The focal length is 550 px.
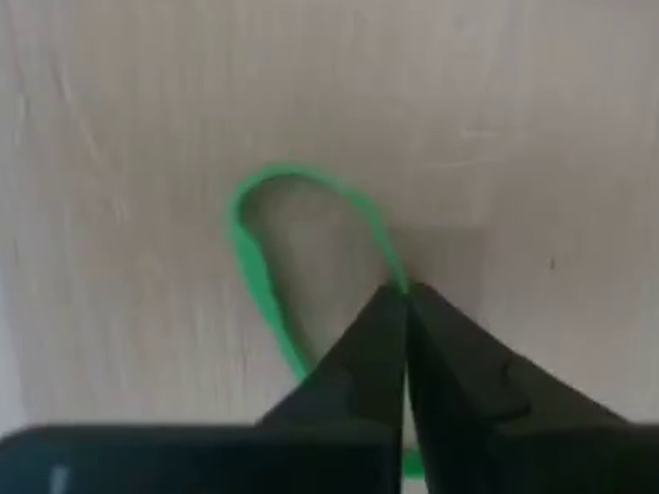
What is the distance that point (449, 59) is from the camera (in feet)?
0.278

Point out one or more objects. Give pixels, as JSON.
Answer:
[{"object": "thin green rubber band", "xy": [257, 263]}]

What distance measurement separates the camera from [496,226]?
9.5 cm

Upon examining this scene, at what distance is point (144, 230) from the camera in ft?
0.319

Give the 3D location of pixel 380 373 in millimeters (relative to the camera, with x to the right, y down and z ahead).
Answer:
(7, 16, 72)

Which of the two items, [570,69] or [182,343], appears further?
[182,343]

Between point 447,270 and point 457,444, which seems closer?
point 457,444

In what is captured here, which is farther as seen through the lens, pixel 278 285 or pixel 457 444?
pixel 278 285

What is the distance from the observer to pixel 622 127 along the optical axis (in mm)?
87

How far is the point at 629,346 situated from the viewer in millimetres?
103

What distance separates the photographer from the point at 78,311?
0.104 meters

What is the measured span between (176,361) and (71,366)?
21 millimetres

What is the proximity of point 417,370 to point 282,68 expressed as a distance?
0.174ft

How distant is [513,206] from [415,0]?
37 mm

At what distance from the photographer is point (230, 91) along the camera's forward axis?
0.088m

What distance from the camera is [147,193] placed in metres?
0.095

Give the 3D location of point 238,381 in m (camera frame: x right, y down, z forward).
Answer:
(-0.018, 0.026, 0.109)

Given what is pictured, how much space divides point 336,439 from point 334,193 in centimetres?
6.2
